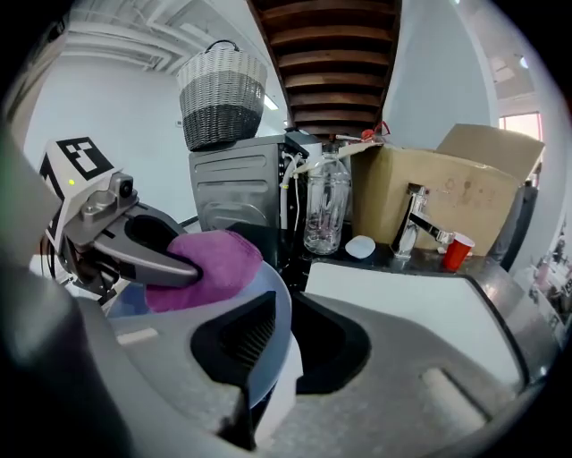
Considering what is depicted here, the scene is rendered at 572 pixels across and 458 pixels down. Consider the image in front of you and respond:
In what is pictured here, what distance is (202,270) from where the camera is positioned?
11.7cm

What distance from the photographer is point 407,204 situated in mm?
255

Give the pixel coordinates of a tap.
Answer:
[412,223]

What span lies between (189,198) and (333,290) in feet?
7.349

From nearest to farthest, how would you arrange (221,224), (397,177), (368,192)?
(397,177) < (368,192) < (221,224)

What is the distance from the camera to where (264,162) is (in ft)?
1.536

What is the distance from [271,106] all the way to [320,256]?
334.5 cm

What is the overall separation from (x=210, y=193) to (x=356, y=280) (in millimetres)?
680

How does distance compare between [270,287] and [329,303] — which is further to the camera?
[270,287]

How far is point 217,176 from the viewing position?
21.94 inches

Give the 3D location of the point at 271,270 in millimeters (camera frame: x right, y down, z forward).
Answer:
(-19, 65, 199)

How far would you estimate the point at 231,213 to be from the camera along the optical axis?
60.8 centimetres

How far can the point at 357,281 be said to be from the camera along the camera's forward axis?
233 millimetres

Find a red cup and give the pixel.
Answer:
(457,250)

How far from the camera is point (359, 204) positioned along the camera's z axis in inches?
18.82

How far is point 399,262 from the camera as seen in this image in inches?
9.94

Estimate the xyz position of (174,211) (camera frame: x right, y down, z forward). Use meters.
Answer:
(-1.515, -0.226, 1.583)

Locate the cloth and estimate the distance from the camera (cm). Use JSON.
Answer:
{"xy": [206, 267], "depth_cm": 11.7}

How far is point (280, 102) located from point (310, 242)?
3.346 m
